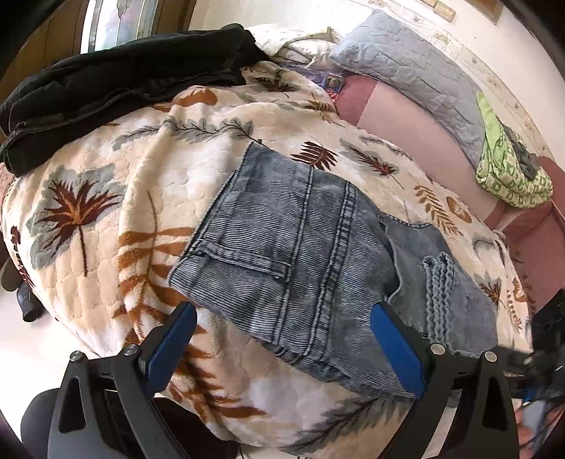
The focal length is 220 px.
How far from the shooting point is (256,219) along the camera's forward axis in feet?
0.517

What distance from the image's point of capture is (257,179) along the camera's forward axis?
184 mm

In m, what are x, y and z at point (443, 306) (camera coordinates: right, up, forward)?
(0.173, -0.079, 0.176)

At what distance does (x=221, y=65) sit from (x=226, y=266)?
0.521 meters

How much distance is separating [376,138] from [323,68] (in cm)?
27.9

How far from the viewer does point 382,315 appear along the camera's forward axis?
0.089m

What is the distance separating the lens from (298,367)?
0.124 metres

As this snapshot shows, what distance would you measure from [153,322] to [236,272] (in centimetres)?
6.3

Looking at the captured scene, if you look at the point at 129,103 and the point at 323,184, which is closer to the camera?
the point at 323,184

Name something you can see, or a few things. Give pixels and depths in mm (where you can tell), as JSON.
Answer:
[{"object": "braided drawstring", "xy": [440, 293], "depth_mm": 187}, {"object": "jeans", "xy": [301, 247], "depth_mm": 151}, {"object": "leaf-print blanket", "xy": [105, 197], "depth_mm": 149}, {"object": "green bag", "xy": [511, 176]}, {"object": "black clothes", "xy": [116, 84]}, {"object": "grey quilted pillow", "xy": [408, 66]}]

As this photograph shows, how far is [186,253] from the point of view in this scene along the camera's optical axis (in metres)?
0.132

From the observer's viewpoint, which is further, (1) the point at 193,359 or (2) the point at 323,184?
(2) the point at 323,184

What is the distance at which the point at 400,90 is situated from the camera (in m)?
0.502

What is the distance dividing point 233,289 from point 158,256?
6.9cm

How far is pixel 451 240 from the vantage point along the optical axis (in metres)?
0.323

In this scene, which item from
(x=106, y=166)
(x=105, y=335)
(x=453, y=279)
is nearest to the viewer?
(x=105, y=335)

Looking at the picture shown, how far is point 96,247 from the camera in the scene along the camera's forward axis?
4.89 inches

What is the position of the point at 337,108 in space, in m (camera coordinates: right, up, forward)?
(0.170, 0.381, 0.598)
